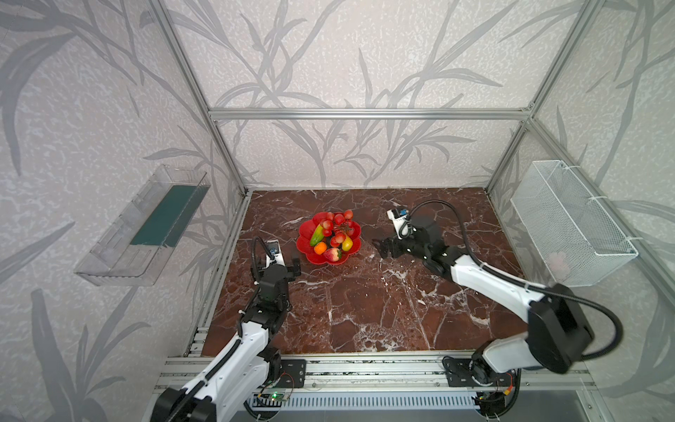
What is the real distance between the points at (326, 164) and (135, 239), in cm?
73.1
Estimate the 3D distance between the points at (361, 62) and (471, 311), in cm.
90.6
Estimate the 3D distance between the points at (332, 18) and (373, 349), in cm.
100.0
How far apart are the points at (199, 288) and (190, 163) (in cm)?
44.8
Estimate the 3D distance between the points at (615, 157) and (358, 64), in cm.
77.7
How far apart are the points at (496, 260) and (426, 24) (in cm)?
85.1
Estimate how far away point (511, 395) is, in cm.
71.5
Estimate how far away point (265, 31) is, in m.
0.780
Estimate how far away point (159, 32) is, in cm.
74.3
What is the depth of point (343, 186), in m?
1.266
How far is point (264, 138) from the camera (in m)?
1.065
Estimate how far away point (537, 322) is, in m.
0.433
